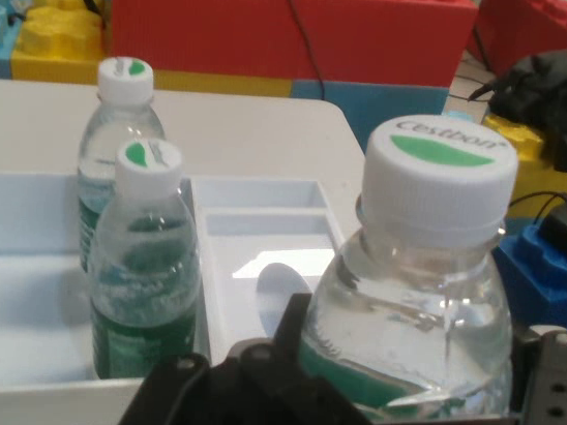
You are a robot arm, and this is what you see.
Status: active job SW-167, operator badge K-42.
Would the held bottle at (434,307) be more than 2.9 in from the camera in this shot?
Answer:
Yep
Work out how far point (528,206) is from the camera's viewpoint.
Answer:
53.5 in
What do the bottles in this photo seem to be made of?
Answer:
They seem to be made of clear plastic.
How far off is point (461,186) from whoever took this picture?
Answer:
5.1 in
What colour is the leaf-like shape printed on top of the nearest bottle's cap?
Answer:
Green
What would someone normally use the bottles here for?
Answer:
Holding drinking water
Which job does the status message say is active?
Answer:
The active job is SW-167.
